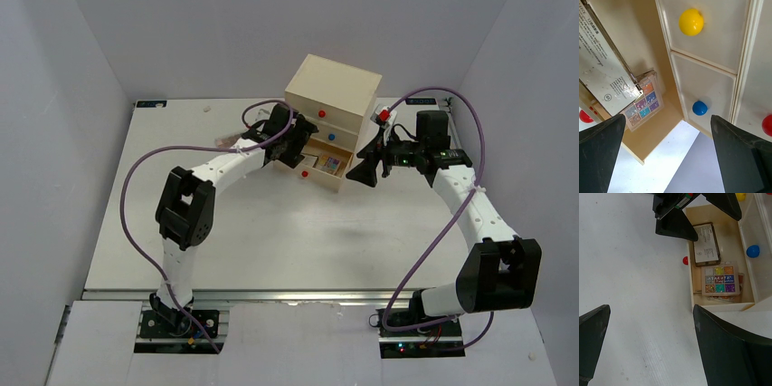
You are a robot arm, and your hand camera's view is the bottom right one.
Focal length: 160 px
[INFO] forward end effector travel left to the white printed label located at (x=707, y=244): 22.0 centimetres
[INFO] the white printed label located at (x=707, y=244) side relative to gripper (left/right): Right
